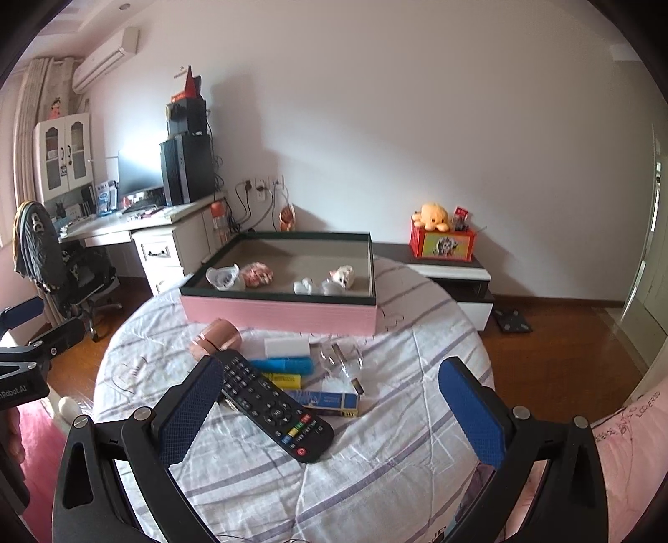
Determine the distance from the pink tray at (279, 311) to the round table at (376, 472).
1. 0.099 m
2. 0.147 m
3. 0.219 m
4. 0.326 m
3
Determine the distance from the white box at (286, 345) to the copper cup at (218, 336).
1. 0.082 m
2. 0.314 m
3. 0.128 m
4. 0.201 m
1
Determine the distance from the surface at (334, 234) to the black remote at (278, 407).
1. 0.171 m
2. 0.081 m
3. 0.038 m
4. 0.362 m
4
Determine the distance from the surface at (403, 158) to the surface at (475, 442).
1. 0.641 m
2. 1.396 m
2
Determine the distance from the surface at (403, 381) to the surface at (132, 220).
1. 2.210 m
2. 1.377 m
2
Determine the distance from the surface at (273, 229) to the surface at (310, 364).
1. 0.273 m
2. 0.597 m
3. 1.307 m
3
